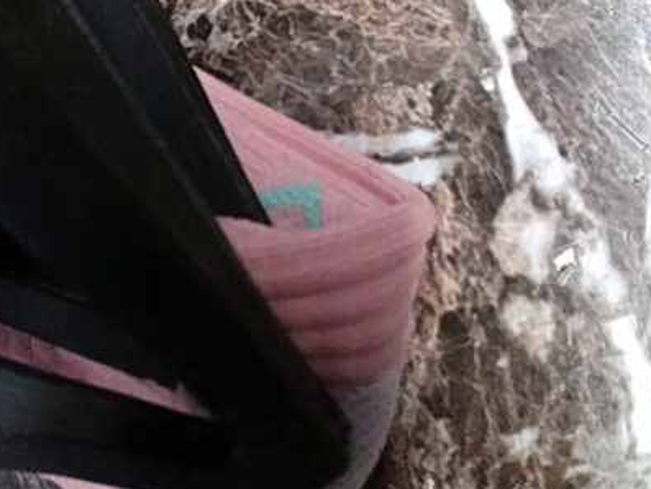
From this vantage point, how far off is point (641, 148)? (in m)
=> 0.081 m
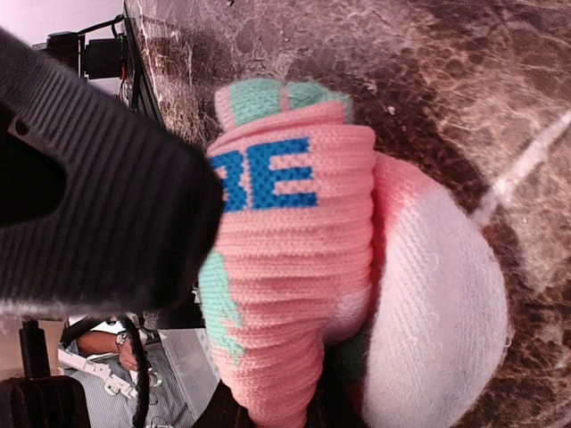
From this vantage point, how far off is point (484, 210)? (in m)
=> 0.056 m
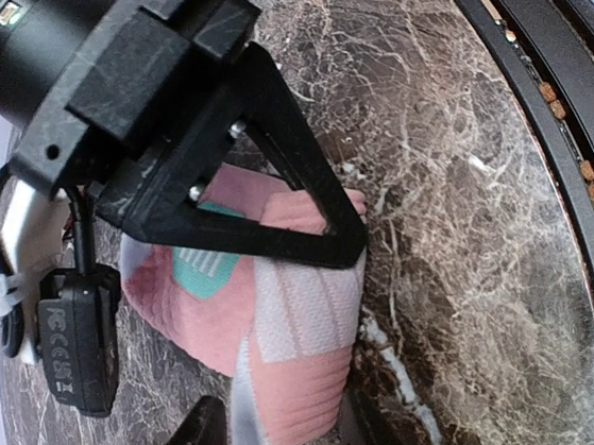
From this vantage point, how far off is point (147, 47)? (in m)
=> 0.067 m
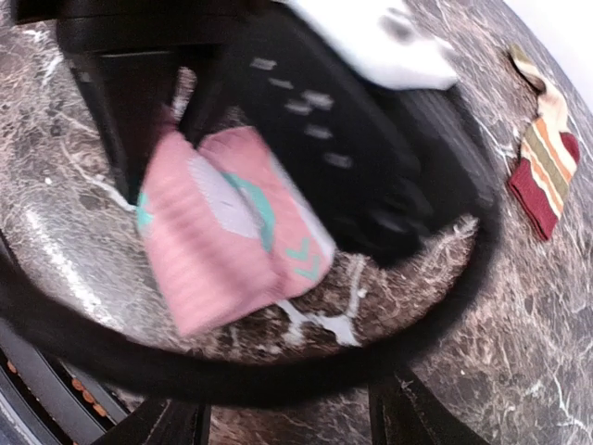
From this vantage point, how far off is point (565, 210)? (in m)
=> 0.255 m
